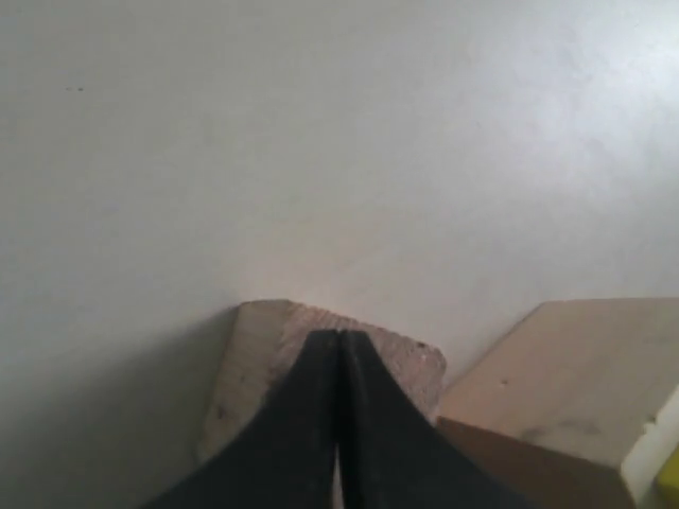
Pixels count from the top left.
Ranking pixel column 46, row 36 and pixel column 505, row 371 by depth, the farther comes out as pixel column 505, row 371.
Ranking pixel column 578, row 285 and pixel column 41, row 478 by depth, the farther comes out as pixel column 578, row 285.
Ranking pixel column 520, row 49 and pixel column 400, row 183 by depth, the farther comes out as pixel column 520, row 49.
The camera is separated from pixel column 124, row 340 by 6.0 inches.
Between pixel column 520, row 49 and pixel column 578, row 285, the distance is 4.3 inches.
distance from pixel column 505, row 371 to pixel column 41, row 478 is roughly 5.8 inches
